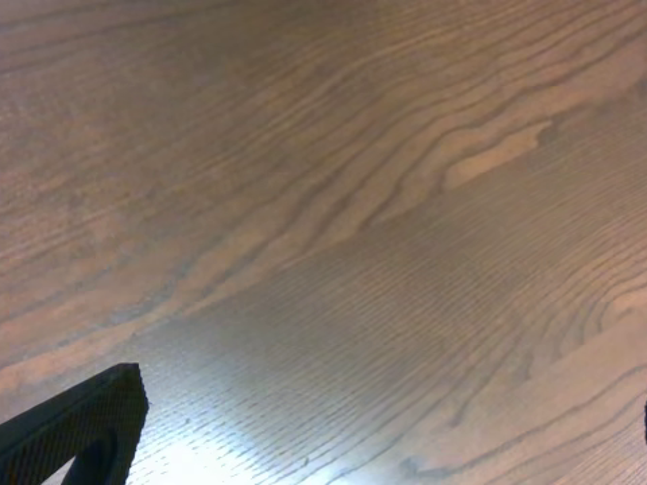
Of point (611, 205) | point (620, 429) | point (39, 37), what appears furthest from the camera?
point (611, 205)

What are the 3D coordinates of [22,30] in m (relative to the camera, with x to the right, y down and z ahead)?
(-0.194, -0.137, 0.293)

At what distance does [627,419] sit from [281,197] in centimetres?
27.3

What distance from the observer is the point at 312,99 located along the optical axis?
1.085ft

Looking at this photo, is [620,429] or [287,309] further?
[287,309]

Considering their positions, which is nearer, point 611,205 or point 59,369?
point 59,369

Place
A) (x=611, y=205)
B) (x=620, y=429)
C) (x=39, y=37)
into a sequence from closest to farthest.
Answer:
(x=620, y=429), (x=39, y=37), (x=611, y=205)

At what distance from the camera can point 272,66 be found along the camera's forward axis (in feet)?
1.07

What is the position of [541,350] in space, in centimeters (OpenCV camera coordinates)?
(19.0, 9.5, 37.0)

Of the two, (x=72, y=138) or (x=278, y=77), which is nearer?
(x=72, y=138)

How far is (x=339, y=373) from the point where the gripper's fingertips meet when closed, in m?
0.25

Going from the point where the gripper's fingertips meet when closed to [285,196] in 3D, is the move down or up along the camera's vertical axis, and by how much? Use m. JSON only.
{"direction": "up", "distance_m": 0.069}

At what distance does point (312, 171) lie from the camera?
0.33 metres

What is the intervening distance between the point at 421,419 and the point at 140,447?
208 mm

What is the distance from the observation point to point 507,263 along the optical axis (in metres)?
0.36

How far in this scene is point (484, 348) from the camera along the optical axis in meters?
0.36

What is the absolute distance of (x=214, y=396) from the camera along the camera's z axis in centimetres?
31.6

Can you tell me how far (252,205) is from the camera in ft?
1.06

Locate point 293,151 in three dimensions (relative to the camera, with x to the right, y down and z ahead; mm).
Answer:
(-22, -68, 328)

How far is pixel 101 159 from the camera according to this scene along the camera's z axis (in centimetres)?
30.2

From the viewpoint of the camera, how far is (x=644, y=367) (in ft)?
1.29

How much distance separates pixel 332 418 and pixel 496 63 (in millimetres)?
320

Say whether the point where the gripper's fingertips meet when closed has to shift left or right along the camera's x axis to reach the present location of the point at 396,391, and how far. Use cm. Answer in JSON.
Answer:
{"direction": "right", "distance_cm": 5.3}

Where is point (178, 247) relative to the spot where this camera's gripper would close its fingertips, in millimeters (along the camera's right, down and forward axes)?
(-106, -31, 217)

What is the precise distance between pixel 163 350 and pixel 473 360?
241mm

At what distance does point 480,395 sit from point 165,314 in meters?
0.26

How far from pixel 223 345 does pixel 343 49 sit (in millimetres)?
240
